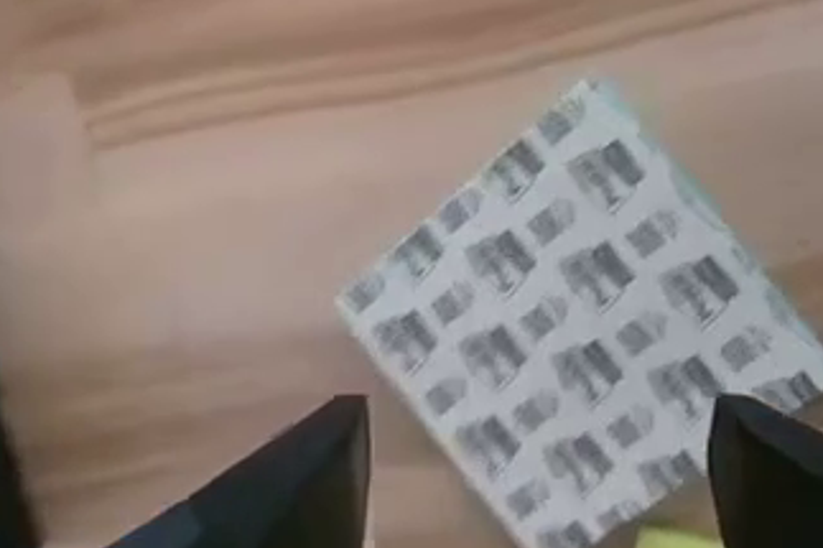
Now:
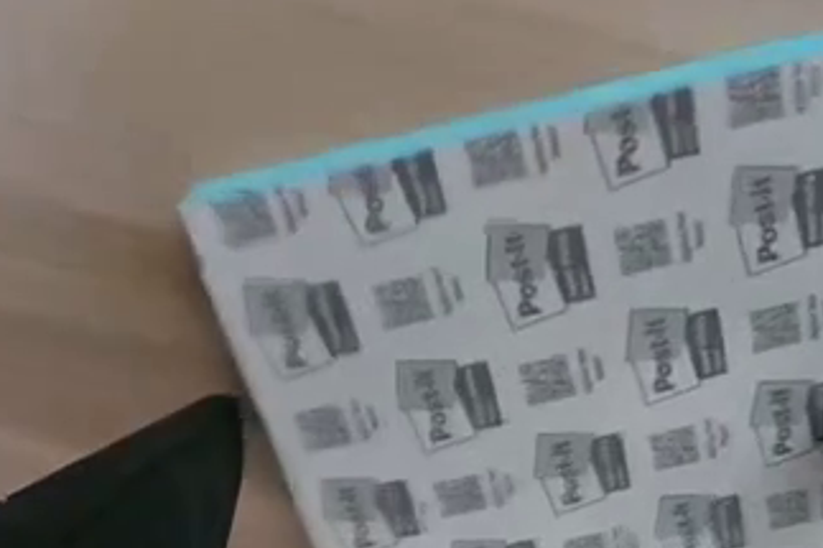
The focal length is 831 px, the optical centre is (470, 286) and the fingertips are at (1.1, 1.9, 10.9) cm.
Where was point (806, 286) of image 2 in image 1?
[647, 207]
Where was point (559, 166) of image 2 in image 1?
[483, 205]
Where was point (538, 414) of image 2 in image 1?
[543, 345]
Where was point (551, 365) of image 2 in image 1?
[536, 312]
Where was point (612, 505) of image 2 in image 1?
[621, 391]
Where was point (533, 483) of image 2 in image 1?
[565, 392]
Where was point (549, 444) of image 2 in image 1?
[560, 361]
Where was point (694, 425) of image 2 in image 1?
[637, 318]
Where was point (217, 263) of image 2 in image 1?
[357, 324]
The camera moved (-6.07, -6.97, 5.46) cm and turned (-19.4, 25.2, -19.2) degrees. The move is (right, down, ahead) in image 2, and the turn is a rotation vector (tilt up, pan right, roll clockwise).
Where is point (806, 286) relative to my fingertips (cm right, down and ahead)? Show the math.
In image 1: (647, 207)
Lens distortion: small
Without the rotation = (647, 207) rotated by (19.4, -25.2, 19.2) degrees = (347, -91)
Disparity in x = 347 - 806 = -459 px
Pixels from centre = 347 - 470 = -123 px
Depth = (focal length · move right - pixels from centre · move ahead) / disparity = (831 · (-6.07) - (-123) · 5.46) / (-459) = (-5044.17 - (-671.58)) / (-459) = -4372.59 / (-459) = 9.5 cm
Right of the camera = (x - centre x) · depth / focal length = (806 - 470) · 9.5 / 831 = 3.8 cm
Down from the camera = (y - centre y) · depth / focal length = (286 - 286) · 9.5 / 831 = 0.0 cm
Offset = (right, down, depth) - fingertips = (3.8, 0.0, 9.5) - (1.1, 1.9, 10.9) = (2.7, -1.9, -1.4) cm
Between the fingers? no
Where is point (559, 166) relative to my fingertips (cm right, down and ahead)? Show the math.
In image 1: (483, 205)
Lens distortion: small
Without the rotation = (483, 205) rotated by (19.4, -25.2, 19.2) degrees = (167, -181)
Disparity in x = 167 - 559 = -392 px
Pixels from centre = 167 - 470 = -303 px
Depth = (focal length · move right - pixels from centre · move ahead) / disparity = (831 · (-6.07) - (-303) · 5.46) / (-392) = (-5044.17 - (-1654.38)) / (-392) = -3389.79 / (-392) = 8.6 cm
Right of the camera = (x - centre x) · depth / focal length = (559 - 470) · 8.6 / 831 = 0.9 cm
Down from the camera = (y - centre y) · depth / focal length = (166 - 286) · 8.6 / 831 = -1.2 cm
Offset = (right, down, depth) - fingertips = (0.9, -1.2, 8.6) - (1.1, 1.9, 10.9) = (-0.2, -3.1, -2.3) cm
Between the fingers? no
